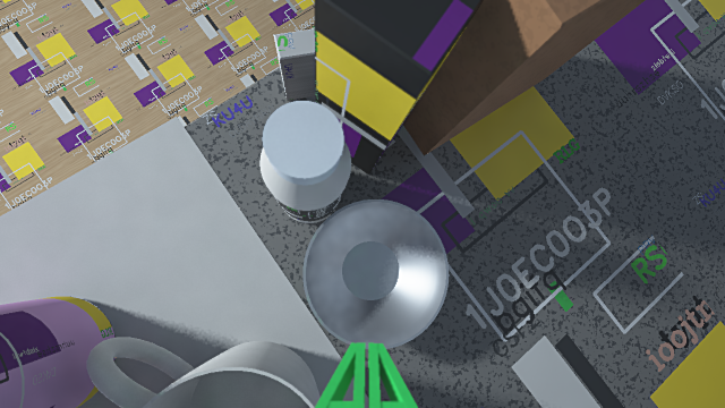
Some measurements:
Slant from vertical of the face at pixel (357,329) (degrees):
39°
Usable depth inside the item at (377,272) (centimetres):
2.7 cm
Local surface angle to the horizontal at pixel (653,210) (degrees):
0°
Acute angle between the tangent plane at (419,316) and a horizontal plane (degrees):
56°
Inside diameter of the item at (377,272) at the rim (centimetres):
8.5 cm
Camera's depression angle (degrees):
79°
